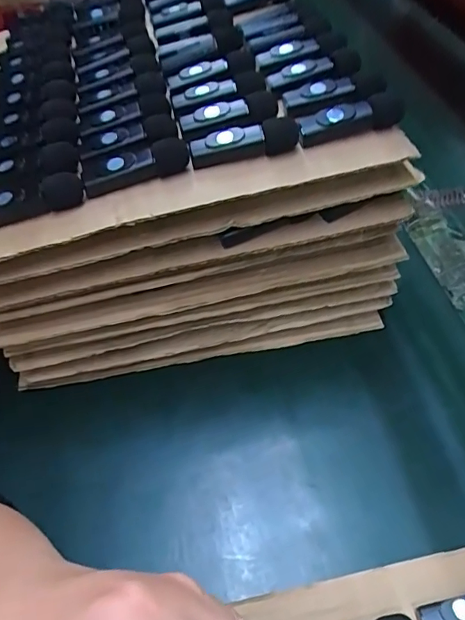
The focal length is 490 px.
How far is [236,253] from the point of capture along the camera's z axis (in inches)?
12.28

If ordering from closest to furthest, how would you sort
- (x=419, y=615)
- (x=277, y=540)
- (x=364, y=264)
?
(x=419, y=615) → (x=277, y=540) → (x=364, y=264)

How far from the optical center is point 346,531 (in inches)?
11.96

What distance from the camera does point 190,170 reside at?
292 millimetres

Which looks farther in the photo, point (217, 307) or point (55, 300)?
point (217, 307)

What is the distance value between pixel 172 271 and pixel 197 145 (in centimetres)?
7.9

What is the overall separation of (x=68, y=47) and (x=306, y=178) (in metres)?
0.267

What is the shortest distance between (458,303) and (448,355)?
0.062 meters

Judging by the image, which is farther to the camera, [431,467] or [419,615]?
[431,467]

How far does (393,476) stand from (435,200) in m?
0.314

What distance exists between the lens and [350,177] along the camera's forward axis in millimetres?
280

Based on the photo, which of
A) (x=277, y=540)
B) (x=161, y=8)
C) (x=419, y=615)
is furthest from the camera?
(x=161, y=8)

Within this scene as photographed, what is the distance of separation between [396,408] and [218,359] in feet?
0.460

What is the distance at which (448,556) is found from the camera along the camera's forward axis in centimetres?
28.8

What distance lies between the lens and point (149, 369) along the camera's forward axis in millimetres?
388

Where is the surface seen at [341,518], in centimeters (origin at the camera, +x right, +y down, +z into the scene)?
(6.9, 13.3, 31.0)

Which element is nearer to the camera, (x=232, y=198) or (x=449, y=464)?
(x=232, y=198)

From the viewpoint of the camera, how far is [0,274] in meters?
0.284

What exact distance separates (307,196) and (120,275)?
125 mm

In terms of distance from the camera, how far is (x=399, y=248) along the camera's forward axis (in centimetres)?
34.7

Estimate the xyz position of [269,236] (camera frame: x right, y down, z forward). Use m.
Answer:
(0.024, -0.048, 0.313)

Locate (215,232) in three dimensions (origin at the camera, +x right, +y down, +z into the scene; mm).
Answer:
(-10, -47, 293)

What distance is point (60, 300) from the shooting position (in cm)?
31.6
